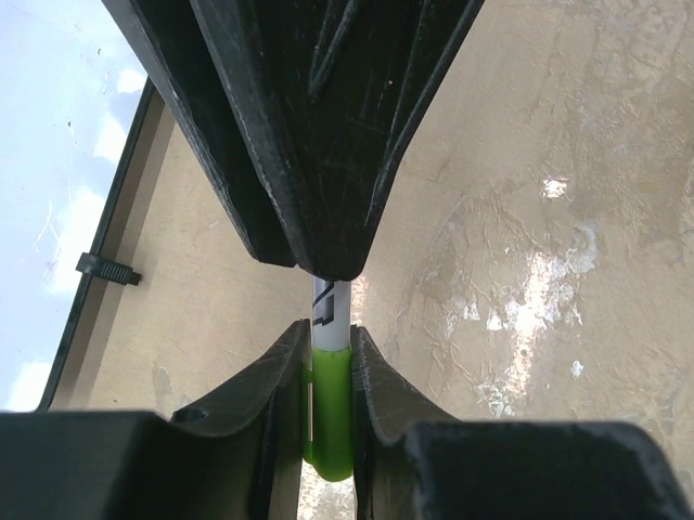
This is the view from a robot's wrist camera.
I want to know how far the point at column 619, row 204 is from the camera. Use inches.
It's about 10.4 in away.
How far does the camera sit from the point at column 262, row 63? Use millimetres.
Maybe 65 mm.
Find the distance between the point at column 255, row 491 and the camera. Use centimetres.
Roughly 6.7 cm.
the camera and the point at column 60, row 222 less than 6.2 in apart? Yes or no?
no
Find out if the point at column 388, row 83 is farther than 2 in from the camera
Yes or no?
yes
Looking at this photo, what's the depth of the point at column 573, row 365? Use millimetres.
253 mm, roughly.
